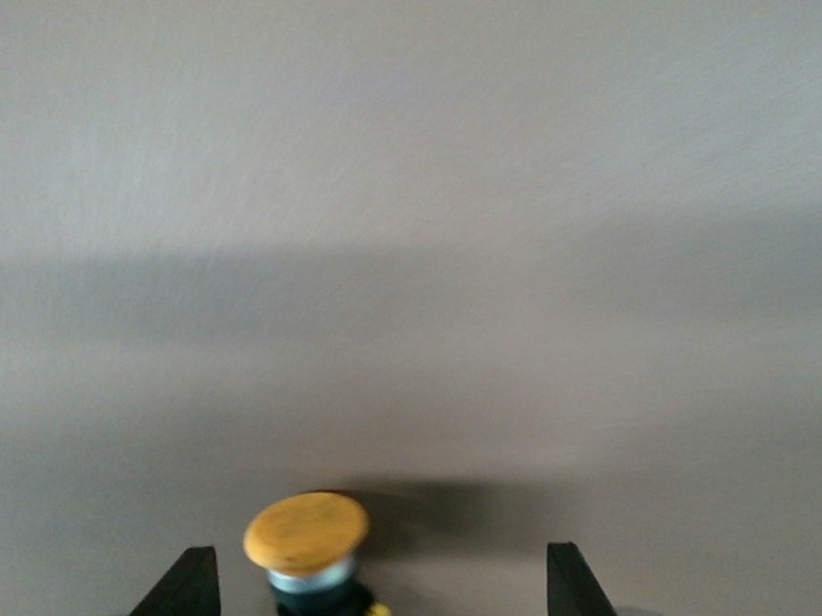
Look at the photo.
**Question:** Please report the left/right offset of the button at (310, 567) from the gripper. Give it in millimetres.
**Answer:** 23 millimetres to the left, roughly.

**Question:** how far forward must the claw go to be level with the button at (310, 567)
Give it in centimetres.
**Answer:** The button at (310, 567): 0.9 centimetres.

